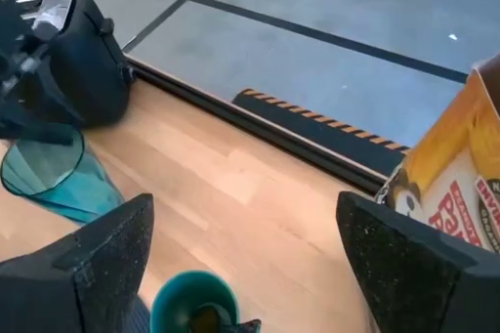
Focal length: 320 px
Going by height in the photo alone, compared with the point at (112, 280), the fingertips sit higher.
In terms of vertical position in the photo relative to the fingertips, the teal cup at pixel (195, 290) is further down.
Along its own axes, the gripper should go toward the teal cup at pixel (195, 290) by 2.8 cm left and 18.7 cm down.
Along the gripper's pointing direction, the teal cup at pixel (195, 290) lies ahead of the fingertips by 15.8 cm.
